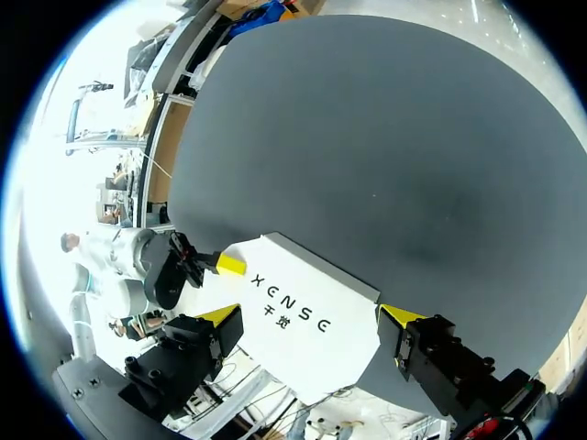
Q: How far away does pixel (393, 104) sit from the point where this was shot? Give it in mm.
A: Pixel (393, 104) appears at a camera distance of 214 mm.
Q: Need depth of pixel (226, 372) from the camera. Give it in mm.
A: From the viewpoint of this photo, pixel (226, 372) is 1964 mm away.
Q: the depth at pixel (209, 298)? Give it in mm.
A: The camera depth at pixel (209, 298) is 243 mm.
Q: Seen from the camera, which is farther off, pixel (311, 323) or pixel (343, 394)?
A: Between pixel (343, 394) and pixel (311, 323), the one that lies farther from the camera is pixel (343, 394).
Q: How far is pixel (209, 298) located from pixel (231, 368)? Give it in mm.
A: The actual distance between pixel (209, 298) and pixel (231, 368) is close to 2445 mm.
Q: Compute the depth of pixel (347, 179) in camera coordinates. Give it in mm.
A: The distance from the camera to pixel (347, 179) is 265 mm.
